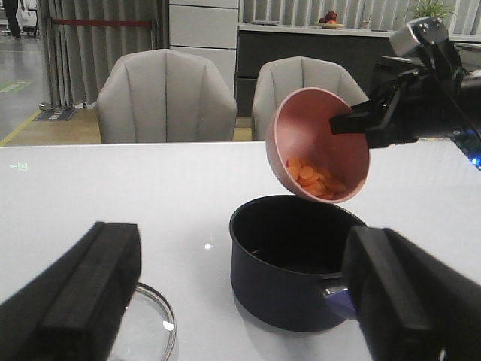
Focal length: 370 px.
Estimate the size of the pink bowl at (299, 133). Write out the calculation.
Real size ≈ 13.2 cm
Edge pixels: (289, 94), (342, 201)
Apparent size = √((342 − 289)² + (201 − 94)²) = 119 px
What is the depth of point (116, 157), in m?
0.829
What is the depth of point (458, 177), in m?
0.836
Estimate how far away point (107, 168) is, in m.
0.773
